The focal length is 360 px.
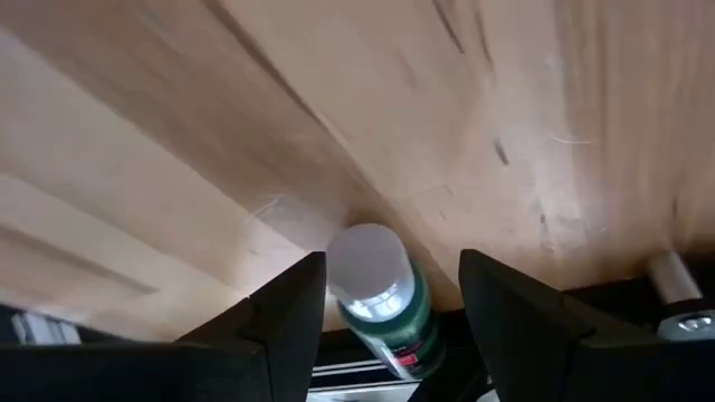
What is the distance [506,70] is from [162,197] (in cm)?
11.9

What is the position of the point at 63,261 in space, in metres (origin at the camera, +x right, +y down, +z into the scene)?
(-0.143, 0.029, 0.169)

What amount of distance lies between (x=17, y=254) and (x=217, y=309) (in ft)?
0.308

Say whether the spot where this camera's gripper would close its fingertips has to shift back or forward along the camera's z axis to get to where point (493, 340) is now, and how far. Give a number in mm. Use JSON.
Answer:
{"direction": "back", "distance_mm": 25}

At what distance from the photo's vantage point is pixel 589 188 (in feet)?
0.384

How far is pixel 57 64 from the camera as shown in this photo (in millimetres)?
88

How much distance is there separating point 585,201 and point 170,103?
0.437 feet

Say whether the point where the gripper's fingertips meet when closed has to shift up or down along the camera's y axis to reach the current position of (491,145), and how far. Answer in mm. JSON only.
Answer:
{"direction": "up", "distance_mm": 34}

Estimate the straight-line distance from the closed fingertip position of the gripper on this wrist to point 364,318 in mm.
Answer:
28

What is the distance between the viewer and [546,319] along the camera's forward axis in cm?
6.5

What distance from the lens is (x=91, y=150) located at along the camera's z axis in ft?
0.365

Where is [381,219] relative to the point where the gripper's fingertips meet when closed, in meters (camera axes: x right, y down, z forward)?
(-0.005, -0.012, 0.023)

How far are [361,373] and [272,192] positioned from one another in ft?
0.489

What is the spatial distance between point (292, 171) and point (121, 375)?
84mm

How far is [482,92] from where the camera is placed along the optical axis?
90mm

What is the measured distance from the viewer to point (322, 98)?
0.093m

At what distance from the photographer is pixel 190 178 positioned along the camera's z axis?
0.121 meters

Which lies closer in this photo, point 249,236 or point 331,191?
point 331,191

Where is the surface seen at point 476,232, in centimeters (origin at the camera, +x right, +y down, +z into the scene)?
(4.2, 1.2, 13.7)

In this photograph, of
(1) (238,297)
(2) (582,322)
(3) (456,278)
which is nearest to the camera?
(2) (582,322)

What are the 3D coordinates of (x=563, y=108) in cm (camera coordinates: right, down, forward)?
(5.1, -2.4, 9.3)

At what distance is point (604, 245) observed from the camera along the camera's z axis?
5.64 inches

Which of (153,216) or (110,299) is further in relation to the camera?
(110,299)

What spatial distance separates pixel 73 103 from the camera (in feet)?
0.319

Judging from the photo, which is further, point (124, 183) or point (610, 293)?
point (610, 293)

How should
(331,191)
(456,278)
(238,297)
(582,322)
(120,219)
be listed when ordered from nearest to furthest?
(582,322), (331,191), (120,219), (456,278), (238,297)
